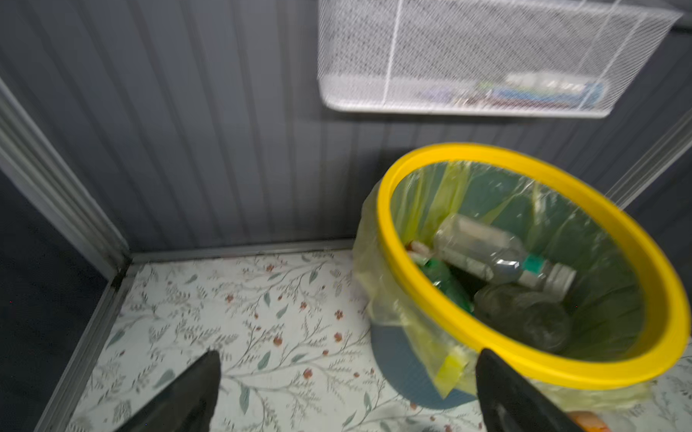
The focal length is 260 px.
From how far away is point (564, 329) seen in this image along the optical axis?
281 millimetres

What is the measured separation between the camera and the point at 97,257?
51.0 centimetres

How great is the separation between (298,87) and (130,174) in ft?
1.069

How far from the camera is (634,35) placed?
28.4 cm

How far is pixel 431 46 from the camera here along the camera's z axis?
0.268 meters

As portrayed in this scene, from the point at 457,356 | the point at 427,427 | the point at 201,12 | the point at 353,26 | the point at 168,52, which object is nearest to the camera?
the point at 457,356

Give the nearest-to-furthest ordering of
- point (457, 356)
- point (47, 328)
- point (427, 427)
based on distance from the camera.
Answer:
point (457, 356) < point (427, 427) < point (47, 328)

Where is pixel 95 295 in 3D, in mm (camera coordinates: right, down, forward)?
(-496, 147, 509)

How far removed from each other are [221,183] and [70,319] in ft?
1.116

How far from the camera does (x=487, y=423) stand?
86 mm

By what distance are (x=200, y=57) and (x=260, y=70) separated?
0.076 m

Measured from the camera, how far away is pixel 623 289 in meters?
0.250

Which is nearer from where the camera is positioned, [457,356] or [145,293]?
[457,356]

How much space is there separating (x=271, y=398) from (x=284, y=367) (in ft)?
0.142

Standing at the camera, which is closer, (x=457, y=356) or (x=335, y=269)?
(x=457, y=356)

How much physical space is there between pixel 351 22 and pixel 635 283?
0.352 meters

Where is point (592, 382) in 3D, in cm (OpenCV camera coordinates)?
(15.7, 10.0, 16.3)

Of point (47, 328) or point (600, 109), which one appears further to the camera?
point (47, 328)

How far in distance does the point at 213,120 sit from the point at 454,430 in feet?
1.898

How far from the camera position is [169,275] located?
515 mm

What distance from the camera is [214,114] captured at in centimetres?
39.8

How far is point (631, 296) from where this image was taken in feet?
0.787

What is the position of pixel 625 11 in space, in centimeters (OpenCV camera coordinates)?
(28.7, -19.7, 26.5)
